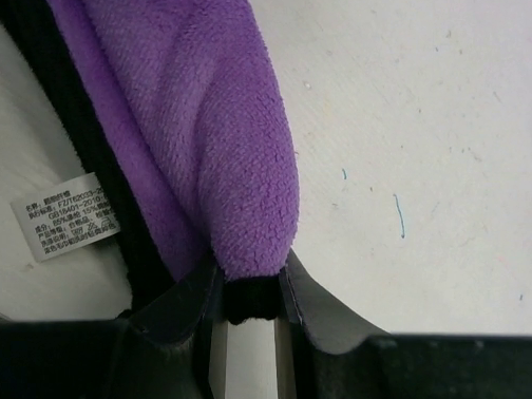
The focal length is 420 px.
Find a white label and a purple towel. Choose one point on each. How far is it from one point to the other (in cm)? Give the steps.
White label: at (68, 217), depth ≈ 13.7 cm
Purple towel: at (156, 23), depth ≈ 13.0 cm
Offset in the image plane ≈ 6.9 cm
Depth offset = 13.7 − 13.0 = 0.7 cm
Straight-line distance = √(offset in the image plane² + depth offset²) = √(6.9² + 0.7²) = 6.9 cm
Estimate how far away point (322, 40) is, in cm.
20.6
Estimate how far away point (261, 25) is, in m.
0.187
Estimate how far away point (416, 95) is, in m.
0.241
